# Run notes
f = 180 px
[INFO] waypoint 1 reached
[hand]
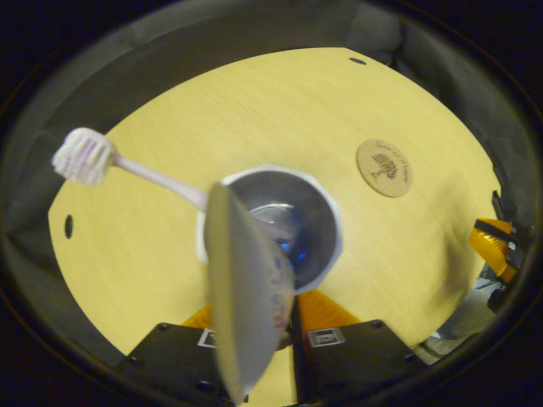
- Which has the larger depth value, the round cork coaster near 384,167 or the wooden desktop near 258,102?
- the wooden desktop
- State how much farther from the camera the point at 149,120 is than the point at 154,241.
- 6.3 centimetres
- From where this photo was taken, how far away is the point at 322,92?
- 27.1 centimetres
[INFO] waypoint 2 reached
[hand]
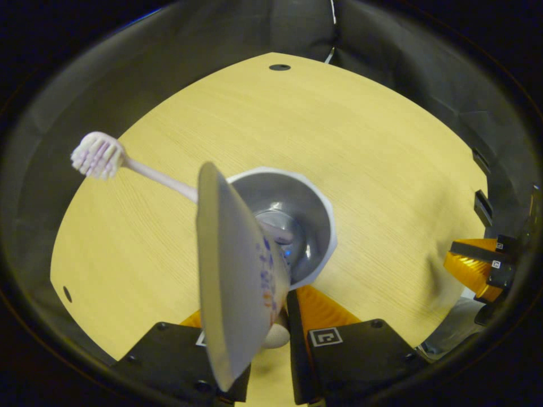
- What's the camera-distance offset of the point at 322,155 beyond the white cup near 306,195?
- 13.2 centimetres
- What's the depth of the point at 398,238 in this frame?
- 20.3 centimetres
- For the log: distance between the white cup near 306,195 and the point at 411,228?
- 21.0 centimetres
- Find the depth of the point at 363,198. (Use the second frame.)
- 22.5 centimetres
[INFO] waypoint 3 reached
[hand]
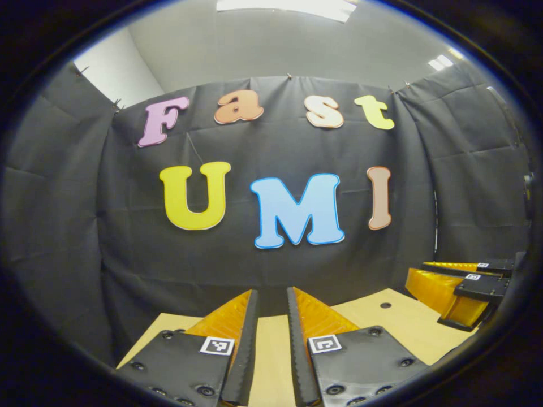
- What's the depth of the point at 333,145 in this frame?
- 73.3 centimetres
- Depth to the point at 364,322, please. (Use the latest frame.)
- 46.3 centimetres
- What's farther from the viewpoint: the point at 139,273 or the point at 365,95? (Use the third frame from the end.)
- the point at 365,95
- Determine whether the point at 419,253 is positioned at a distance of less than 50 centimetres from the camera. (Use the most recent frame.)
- no
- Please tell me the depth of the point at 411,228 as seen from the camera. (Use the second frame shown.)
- 20.5 centimetres
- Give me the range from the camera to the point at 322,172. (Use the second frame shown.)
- 24.0 centimetres
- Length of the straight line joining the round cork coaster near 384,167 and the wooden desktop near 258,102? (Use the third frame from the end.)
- 24.2 centimetres
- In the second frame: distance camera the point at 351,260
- 20.0 centimetres
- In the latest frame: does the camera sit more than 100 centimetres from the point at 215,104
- no
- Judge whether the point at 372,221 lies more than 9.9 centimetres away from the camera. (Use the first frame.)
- yes
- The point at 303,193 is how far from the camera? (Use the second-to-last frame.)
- 11.8 centimetres
